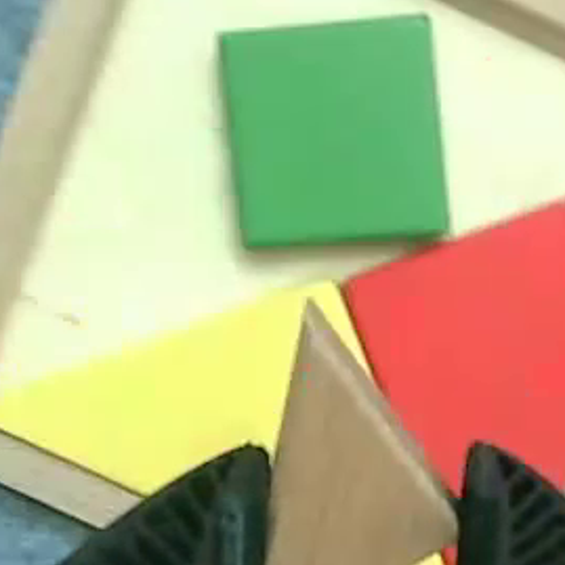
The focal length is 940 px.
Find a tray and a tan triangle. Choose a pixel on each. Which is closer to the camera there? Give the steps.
Tray: pixel (49, 110), depth ≈ 15.8 cm
Tan triangle: pixel (332, 496), depth ≈ 11.2 cm
Comparison: 11.2 < 15.8
Closer: tan triangle
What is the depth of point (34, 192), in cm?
16.0
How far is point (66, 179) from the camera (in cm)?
16.5
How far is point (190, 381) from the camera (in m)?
0.16
